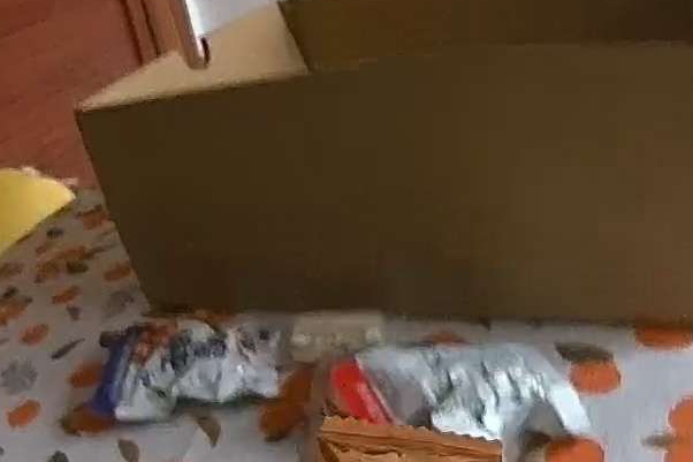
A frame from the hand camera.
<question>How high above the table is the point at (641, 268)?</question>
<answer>It's 3.0 cm up.</answer>
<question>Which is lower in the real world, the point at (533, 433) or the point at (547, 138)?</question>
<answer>It's the point at (533, 433).</answer>
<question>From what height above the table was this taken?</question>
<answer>It's 18.4 cm up.</answer>
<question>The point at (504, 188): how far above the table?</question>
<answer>Its height is 6.7 cm.</answer>
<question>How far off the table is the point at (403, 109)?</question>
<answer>It's 10.2 cm up.</answer>
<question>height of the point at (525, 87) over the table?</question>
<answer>Its height is 10.8 cm.</answer>
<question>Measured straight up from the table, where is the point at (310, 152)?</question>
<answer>It's 8.7 cm up.</answer>
